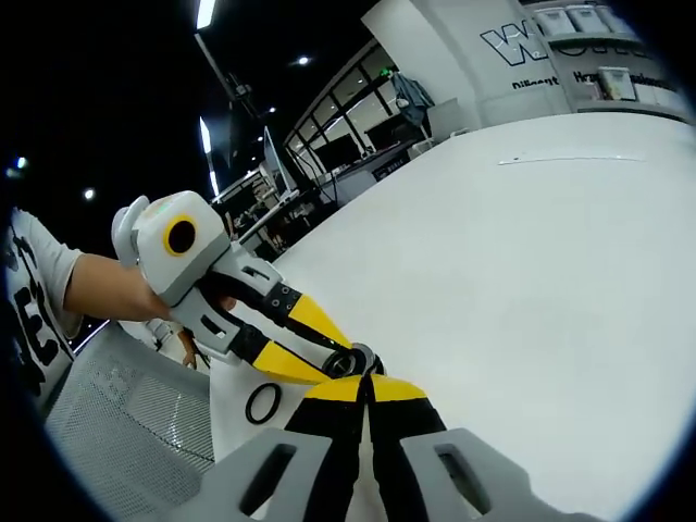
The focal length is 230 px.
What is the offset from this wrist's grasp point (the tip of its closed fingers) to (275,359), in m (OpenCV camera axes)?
(-0.054, -0.006, 0.000)

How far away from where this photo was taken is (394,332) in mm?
164

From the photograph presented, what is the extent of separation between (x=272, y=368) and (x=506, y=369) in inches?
5.18

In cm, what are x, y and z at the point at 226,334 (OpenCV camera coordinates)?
(-8.8, 4.5, 13.0)

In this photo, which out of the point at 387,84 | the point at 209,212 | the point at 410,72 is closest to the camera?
the point at 209,212

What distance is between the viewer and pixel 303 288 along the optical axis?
1.067 ft

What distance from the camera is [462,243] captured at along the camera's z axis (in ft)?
0.682

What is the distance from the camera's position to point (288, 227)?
3.354 meters

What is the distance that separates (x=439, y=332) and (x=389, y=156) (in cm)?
218.0

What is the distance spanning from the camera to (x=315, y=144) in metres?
4.101

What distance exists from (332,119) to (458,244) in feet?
14.302

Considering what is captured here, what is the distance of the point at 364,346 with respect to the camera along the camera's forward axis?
0.139 meters

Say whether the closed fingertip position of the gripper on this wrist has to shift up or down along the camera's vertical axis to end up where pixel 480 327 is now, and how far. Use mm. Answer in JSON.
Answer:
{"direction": "up", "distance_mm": 24}

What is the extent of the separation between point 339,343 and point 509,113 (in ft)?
4.033

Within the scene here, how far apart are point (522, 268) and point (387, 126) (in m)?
3.233

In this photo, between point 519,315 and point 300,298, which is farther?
point 300,298

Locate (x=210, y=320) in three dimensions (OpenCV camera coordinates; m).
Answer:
(-0.104, 0.037, 0.135)

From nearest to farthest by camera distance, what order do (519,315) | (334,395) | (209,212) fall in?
1. (334,395)
2. (519,315)
3. (209,212)

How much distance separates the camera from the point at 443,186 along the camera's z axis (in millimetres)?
379

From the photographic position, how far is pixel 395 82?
1767mm

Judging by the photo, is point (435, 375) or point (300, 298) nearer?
point (435, 375)

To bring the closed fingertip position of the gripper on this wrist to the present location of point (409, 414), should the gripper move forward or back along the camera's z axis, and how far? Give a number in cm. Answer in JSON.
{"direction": "back", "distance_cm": 5.9}

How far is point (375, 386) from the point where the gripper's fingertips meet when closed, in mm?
38

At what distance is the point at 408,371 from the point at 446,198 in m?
0.279

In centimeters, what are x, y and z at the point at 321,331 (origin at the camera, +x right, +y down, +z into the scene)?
(-2.4, 4.1, 14.4)

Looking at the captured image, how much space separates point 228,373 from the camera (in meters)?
0.235

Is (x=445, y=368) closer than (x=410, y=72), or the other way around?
(x=445, y=368)
